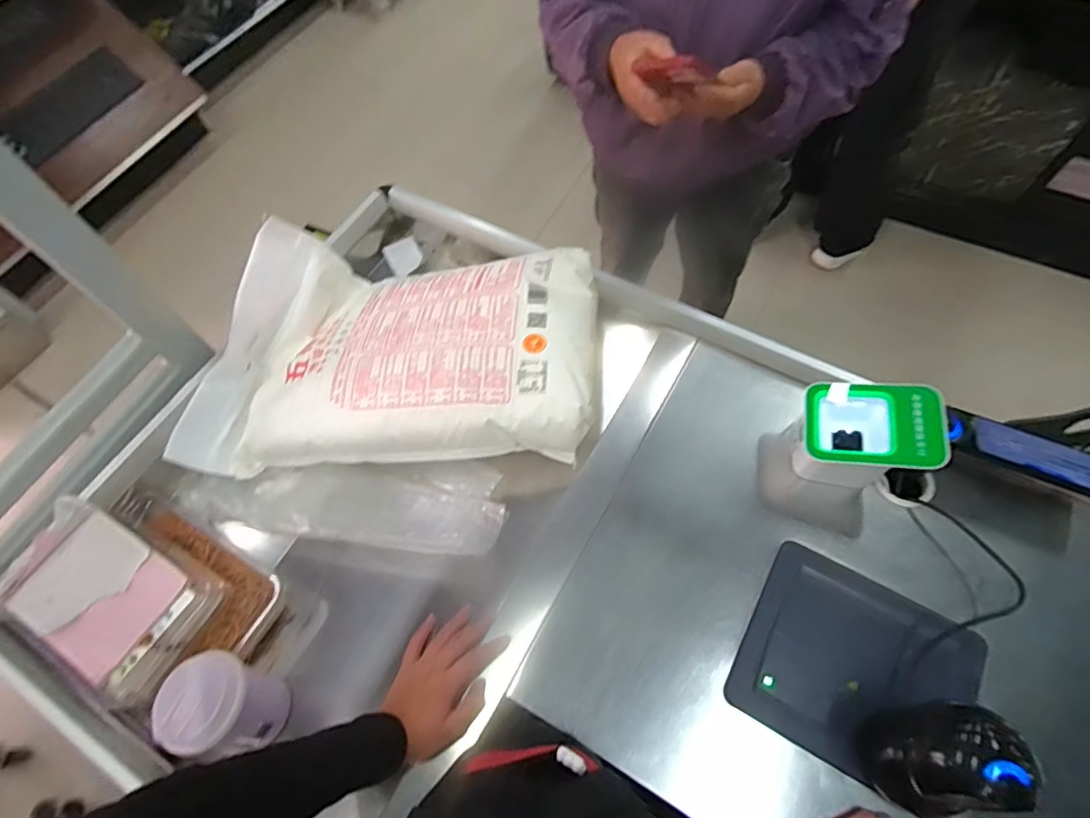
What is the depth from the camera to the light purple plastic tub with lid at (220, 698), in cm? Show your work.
Opposite edges: (151, 707), (291, 707)
True size across the line of sight ≈ 14.8 cm
Size in the image = 291 - 151 = 140 px
Focal length ≈ 570 px
Distance from the camera = focal length × true size / size in the image = 570 × 14.8 / 140 = 60.3 cm
